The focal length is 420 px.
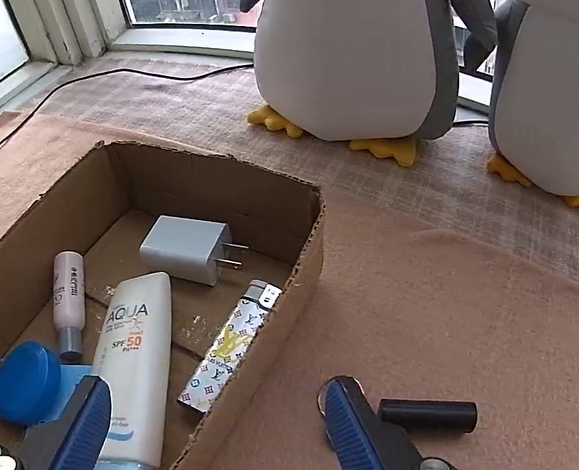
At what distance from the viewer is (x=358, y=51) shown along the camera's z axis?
0.29m

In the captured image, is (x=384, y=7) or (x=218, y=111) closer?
(x=384, y=7)

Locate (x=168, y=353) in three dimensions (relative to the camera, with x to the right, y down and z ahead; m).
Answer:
(-0.060, 0.060, 0.201)

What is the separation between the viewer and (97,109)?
0.43 m

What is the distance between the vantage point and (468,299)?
0.812 feet

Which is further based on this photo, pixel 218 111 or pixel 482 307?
pixel 218 111

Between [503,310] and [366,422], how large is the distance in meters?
0.19

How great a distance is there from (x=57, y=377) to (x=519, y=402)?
0.26m

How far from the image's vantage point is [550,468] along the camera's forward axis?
0.17 metres

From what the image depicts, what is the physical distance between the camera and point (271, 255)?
0.870ft

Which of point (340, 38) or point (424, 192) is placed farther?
point (424, 192)

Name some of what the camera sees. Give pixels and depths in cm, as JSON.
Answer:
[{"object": "box", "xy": [270, 320], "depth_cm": 16.9}]

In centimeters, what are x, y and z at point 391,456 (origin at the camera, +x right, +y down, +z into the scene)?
(2.3, 4.6, 7.9)

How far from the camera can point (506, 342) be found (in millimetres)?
226

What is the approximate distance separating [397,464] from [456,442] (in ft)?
0.47

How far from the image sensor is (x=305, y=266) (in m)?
0.20

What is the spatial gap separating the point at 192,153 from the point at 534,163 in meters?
0.26

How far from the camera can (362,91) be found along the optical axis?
0.31 meters
